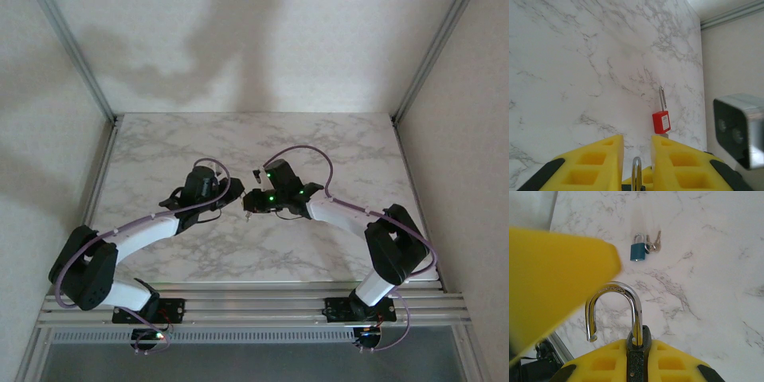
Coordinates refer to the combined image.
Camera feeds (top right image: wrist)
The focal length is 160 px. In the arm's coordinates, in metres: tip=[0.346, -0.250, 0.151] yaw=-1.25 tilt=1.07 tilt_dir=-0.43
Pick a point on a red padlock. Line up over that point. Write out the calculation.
Red padlock: at (661, 122)
Spot straight below the gripper: (546, 132)
Error right in the picture ≈ 0.225 m
Error up in the picture ≈ 0.015 m
Picture right, in the arm's axes = (cos(yaw), sin(yaw)) = (cos(-1.25), sin(-1.25)) = (0.315, -0.949)
Picture up, in the arm's axes = (-sin(yaw), cos(yaw)) = (0.949, 0.315)
Move = error right * picture right + error up * picture up = 0.225 * (0.315, -0.949) + 0.015 * (0.949, 0.315) = (0.085, -0.209) m
Target = tip + move = (0.346, -0.250) + (0.085, -0.209) = (0.431, -0.459) m
Distance to move = sqrt(0.085^2 + (-0.209)^2) = 0.226 m
Lined up to begin with (within 0.02 m)? 0.226 >= 0.02, so no
